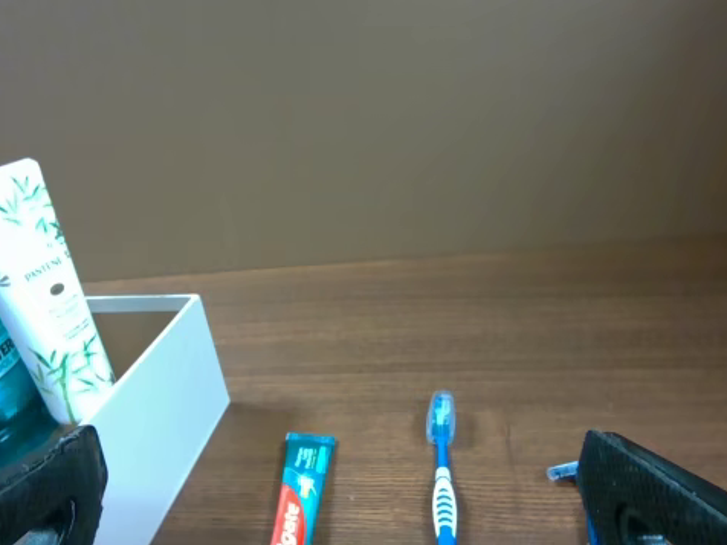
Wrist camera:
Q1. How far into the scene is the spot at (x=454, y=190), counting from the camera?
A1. approximately 0.583 m

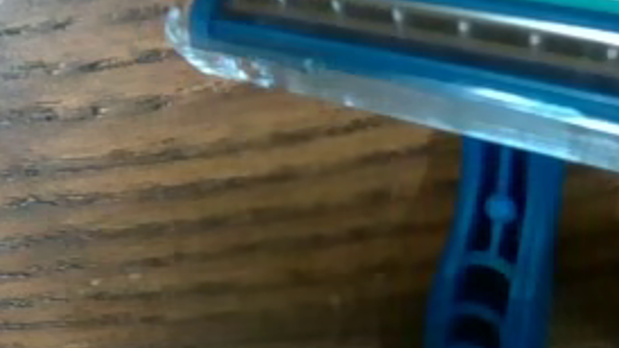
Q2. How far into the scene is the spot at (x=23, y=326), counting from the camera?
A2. approximately 0.081 m

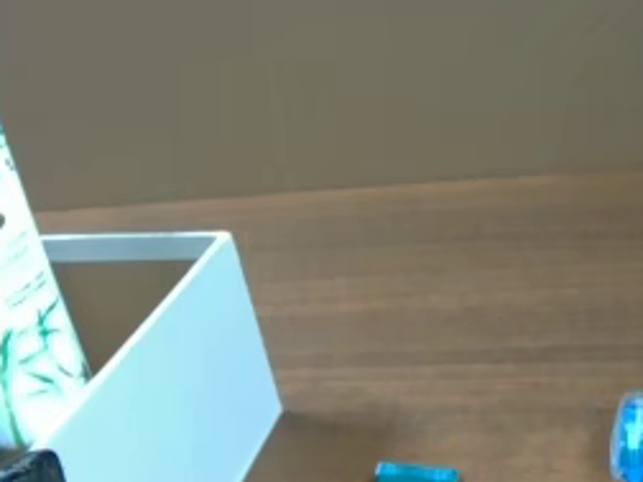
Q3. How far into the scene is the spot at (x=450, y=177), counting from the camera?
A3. approximately 0.628 m

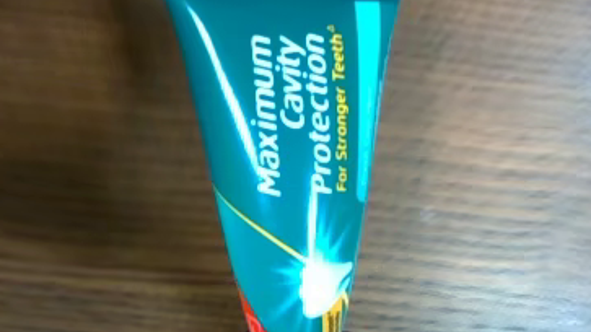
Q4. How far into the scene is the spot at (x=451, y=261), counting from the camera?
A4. approximately 0.104 m

